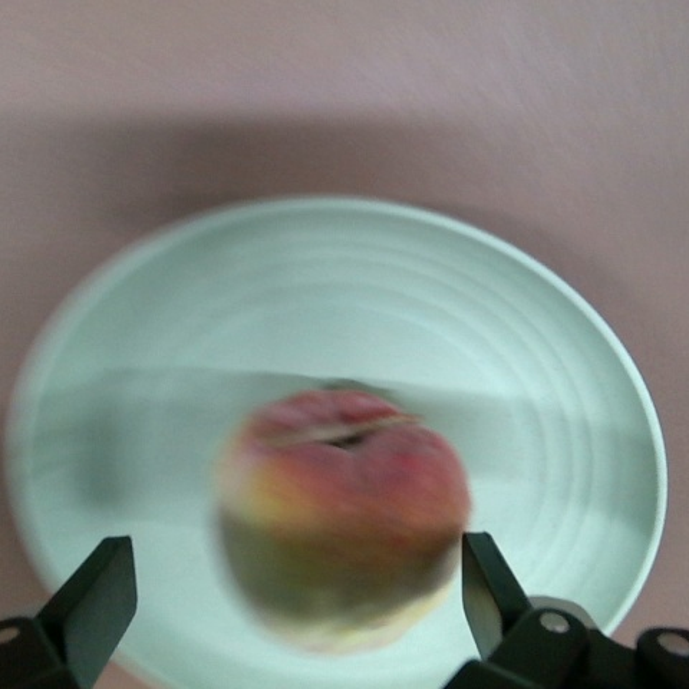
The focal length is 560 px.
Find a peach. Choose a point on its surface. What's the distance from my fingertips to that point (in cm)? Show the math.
Where the fingertips would meet: at (300, 549), depth ~ 16.4 cm
Peach: at (343, 498), depth ~ 15.3 cm
Ahead = object depth - fingertip depth = 15.3 - 16.4 = -1.1 cm
Right of the fingertips ~ 1.3 cm
Down from the fingertips ~ -1.8 cm
Total distance = sqrt(ahead**2 + right**2 + down**2) = sqrt((-1.1)**2 + 1.3**2 + (-1.8)**2) = 2.5 cm
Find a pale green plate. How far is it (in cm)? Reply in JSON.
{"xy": [251, 297], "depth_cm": 19.1}
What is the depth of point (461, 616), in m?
0.232
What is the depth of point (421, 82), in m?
0.169
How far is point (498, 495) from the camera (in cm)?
21.2
